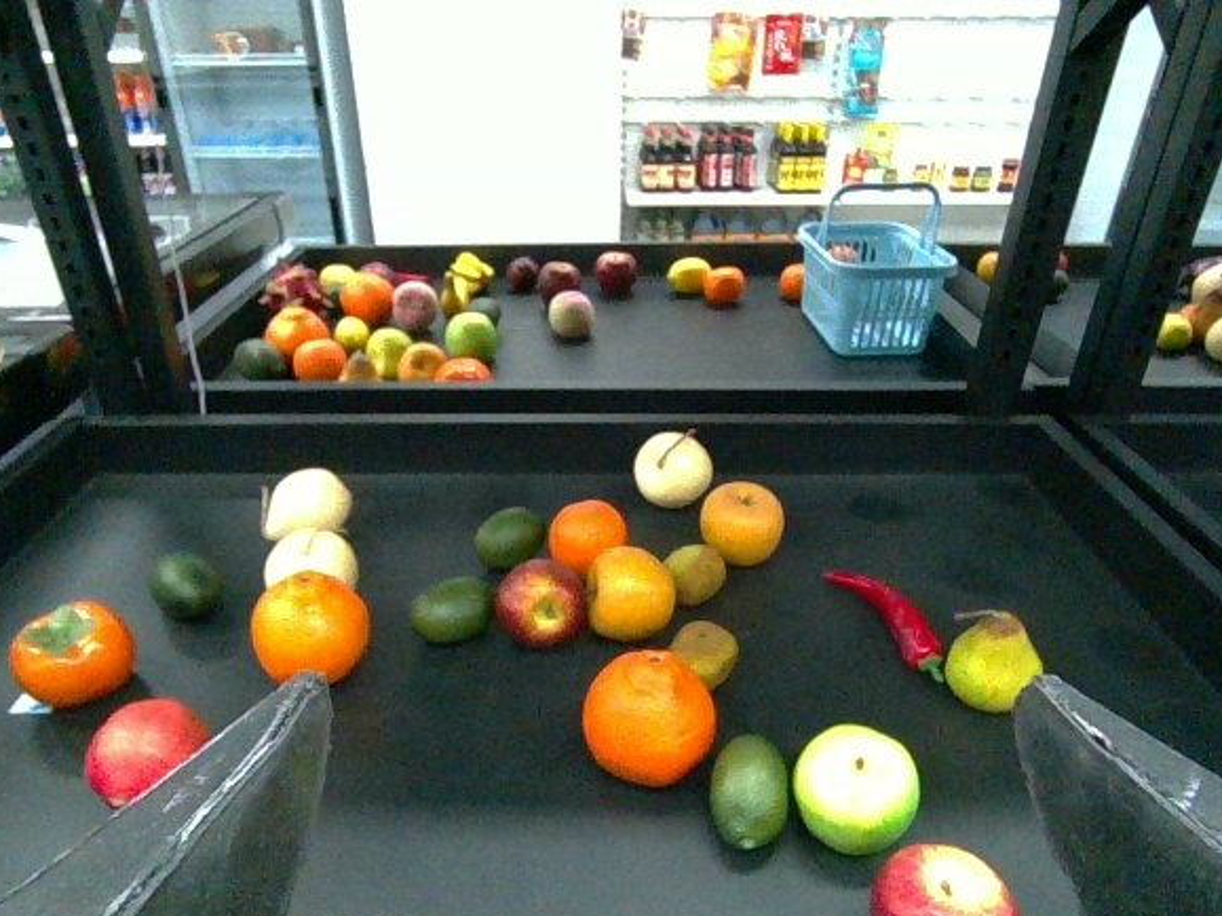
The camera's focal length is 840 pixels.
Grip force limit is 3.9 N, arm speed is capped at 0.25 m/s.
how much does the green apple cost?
Can't tell the green apple's price from the photo.
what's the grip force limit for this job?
The grip force limit is 3.9 N.
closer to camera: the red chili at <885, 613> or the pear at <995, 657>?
The pear
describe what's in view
Assorted fruit and a chili pepper are spread on a black display tray between two gripper fingers, with more fruit, a basket and stocked store shelves behind.
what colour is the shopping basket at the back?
light blue
